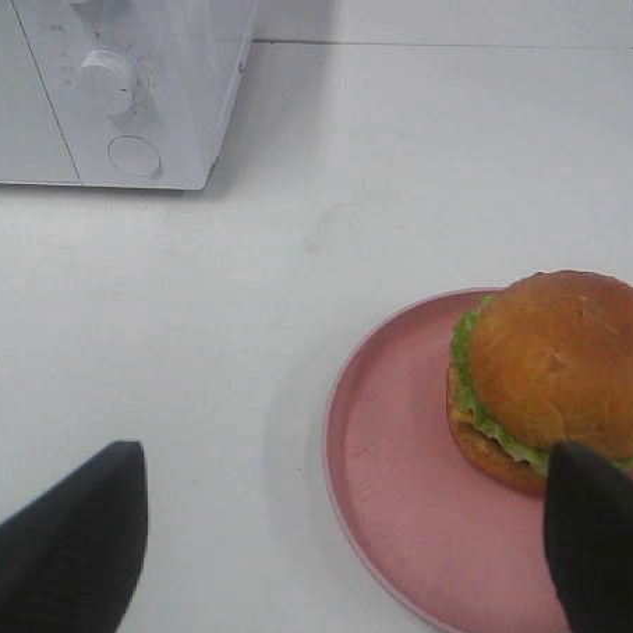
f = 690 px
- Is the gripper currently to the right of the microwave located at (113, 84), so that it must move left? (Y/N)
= Y
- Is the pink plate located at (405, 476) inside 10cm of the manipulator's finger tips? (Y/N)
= N
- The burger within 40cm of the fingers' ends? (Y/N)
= Y
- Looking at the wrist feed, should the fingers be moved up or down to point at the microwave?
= up
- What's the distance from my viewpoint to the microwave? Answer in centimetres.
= 43.6
